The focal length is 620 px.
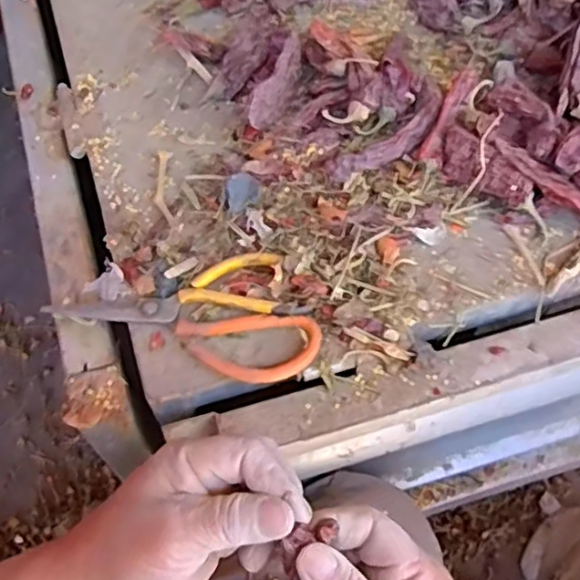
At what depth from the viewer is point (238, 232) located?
48.1cm

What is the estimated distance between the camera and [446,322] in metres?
0.46

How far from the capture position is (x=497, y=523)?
94.4 cm

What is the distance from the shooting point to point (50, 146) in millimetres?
545

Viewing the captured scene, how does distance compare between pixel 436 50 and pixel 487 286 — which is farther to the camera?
pixel 436 50

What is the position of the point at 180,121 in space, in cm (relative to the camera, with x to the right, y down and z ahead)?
(-9.8, -14.7, 54.9)

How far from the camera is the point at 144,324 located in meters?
0.44

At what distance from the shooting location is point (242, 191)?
19.06 inches

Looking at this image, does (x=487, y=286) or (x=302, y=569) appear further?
(x=487, y=286)

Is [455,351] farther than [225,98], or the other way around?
[225,98]

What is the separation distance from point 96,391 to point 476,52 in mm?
446

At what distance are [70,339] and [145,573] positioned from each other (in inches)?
8.24

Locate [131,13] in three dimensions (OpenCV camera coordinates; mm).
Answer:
(-161, -277, 629)

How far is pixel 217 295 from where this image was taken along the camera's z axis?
44.9 centimetres

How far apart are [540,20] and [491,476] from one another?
0.45 metres

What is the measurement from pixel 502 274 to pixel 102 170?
0.33 meters

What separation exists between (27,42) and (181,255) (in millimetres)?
333

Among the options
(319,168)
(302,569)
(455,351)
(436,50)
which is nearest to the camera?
(302,569)

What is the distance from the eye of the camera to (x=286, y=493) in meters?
0.30

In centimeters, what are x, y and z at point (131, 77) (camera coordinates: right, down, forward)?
(-14.9, -19.7, 57.9)

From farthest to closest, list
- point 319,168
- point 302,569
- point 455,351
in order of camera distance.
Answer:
point 319,168
point 455,351
point 302,569

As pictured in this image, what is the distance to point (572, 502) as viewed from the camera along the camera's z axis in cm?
97.0

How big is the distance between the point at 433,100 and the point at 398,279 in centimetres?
15.5
